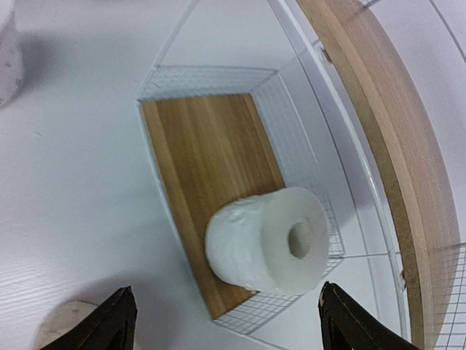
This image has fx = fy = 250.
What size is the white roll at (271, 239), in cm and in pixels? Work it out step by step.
True size: about 14.2 cm
Opposite edges: (206, 238), (328, 241)
Apparent size = sqrt((328 - 206)^2 + (241 - 238)^2) = 122 px
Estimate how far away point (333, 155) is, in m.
0.512
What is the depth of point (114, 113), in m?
0.289
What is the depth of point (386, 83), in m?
0.132
